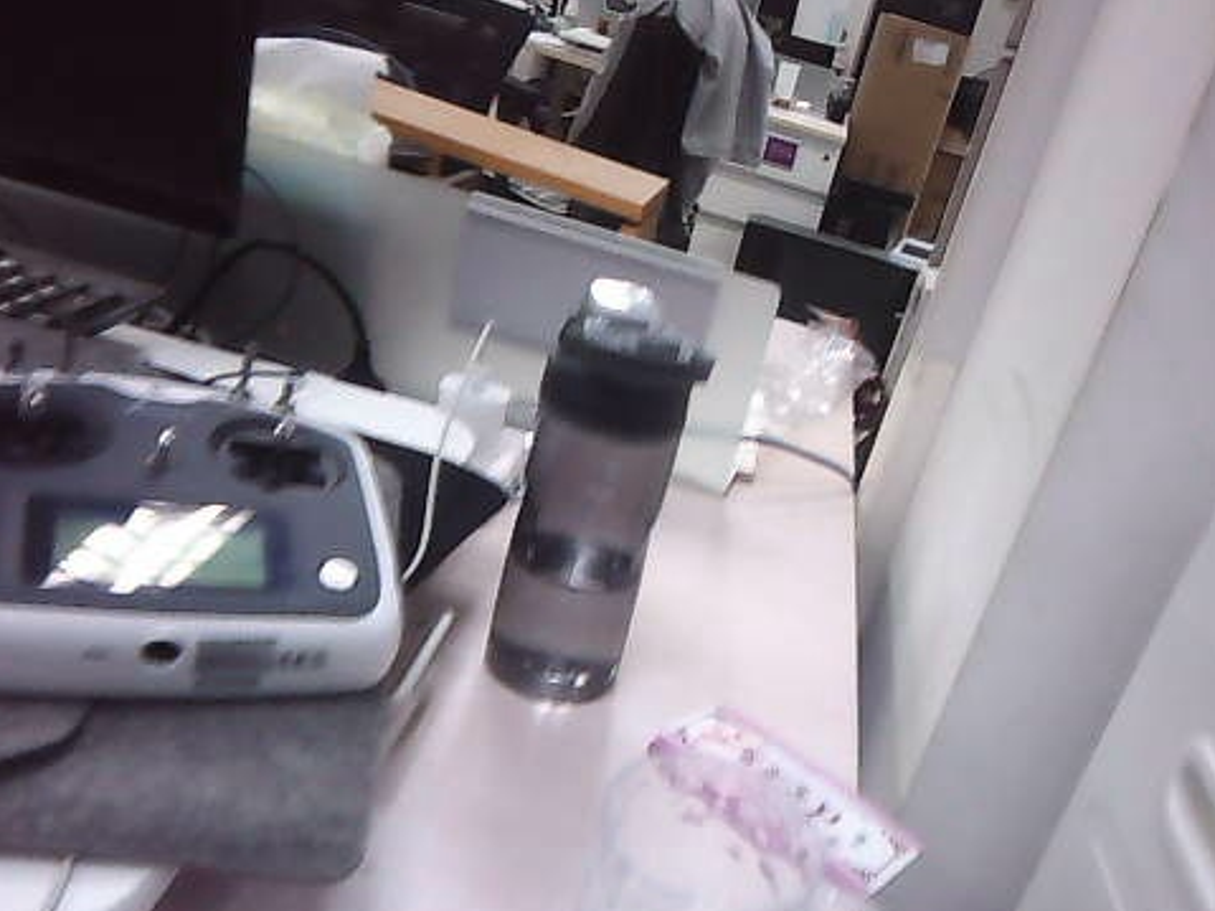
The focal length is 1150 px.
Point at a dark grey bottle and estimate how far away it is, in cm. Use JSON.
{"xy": [620, 376], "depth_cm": 51.1}
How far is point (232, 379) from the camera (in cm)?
64.9
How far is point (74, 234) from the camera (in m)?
0.74
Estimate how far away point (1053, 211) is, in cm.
67.2
